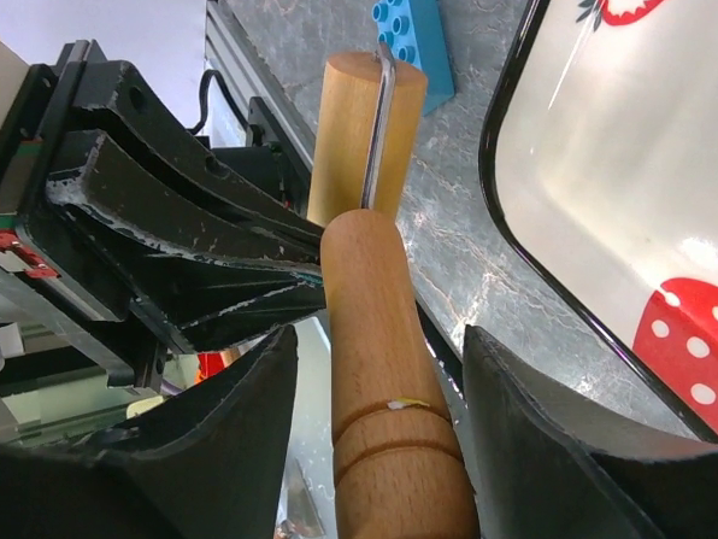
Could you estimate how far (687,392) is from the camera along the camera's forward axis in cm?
16.9

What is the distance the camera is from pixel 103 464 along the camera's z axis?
1.84 inches

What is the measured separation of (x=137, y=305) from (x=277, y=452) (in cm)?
8.2

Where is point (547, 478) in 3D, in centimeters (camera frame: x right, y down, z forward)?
(2.6, 2.9, 7.0)

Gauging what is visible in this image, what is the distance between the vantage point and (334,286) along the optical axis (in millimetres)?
155

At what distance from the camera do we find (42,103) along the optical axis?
0.150m

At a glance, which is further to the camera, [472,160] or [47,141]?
[472,160]

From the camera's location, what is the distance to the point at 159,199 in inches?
5.96

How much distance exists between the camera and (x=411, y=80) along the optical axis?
196mm

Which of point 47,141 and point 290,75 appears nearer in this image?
point 47,141

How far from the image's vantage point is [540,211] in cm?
22.7

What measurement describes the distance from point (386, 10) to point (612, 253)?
0.178 meters

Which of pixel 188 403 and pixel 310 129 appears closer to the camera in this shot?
pixel 188 403

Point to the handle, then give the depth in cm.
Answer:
[387, 382], 12.0 cm

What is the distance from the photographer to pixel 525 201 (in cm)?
23.2

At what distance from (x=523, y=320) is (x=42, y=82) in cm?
21.1

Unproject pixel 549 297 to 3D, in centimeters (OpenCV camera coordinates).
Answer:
(8.8, 1.3, 23.3)

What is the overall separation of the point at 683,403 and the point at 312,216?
15.7 centimetres
